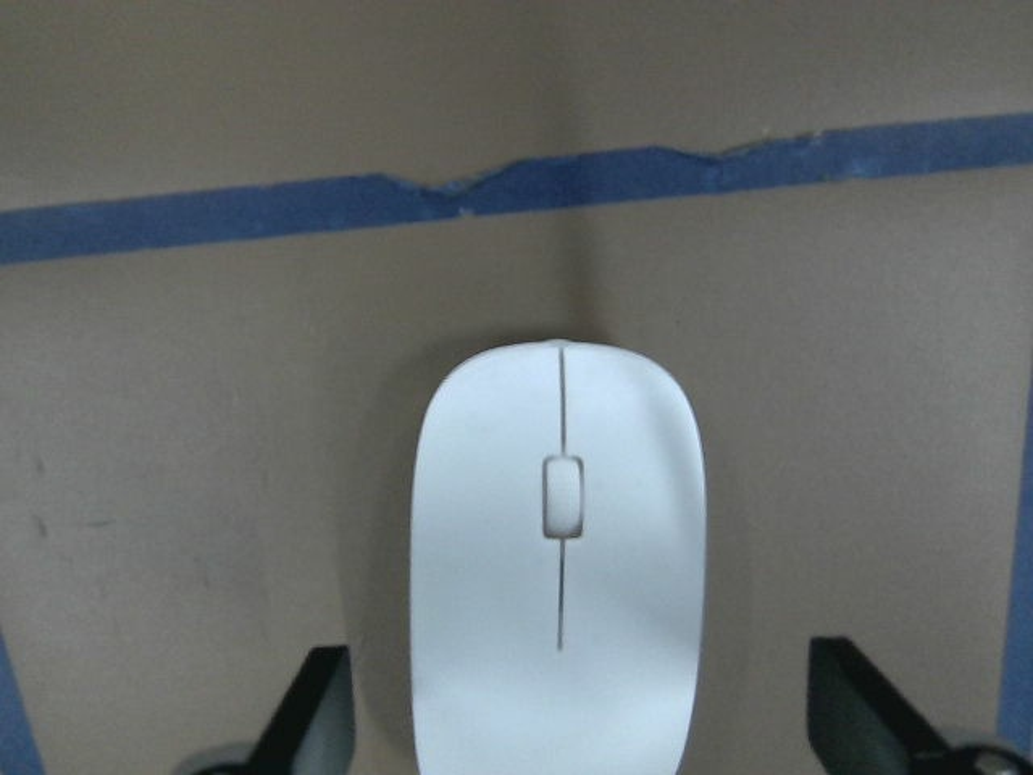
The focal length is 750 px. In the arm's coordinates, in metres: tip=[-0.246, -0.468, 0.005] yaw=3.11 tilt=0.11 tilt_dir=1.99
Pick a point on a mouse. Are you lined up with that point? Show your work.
Mouse: at (557, 549)
Spot straight below the gripper: (575, 657)
Gap right in the image ≈ -0.004 m
Gap up in the image ≈ 0.029 m
Image right, in the arm's axes = (cos(yaw), sin(yaw)) = (cos(3.11), sin(3.11)) = (-1.000, 0.032)
Image up, in the arm's axes = (-sin(yaw), cos(yaw)) = (-0.032, -1.000)
Move = gap right × image right + gap up × image up = -0.004 × (-1.000, 0.032) + 0.029 × (-0.032, -1.000) = (0.003, -0.029) m
New position = tip + move = (-0.246, -0.468) + (0.003, -0.029) = (-0.243, -0.497) m
Length of the move = √(0.003² + (-0.029)²) = 0.029 m
Lined up (within 0.02 m)? 0.029 ≥ 0.02, so no
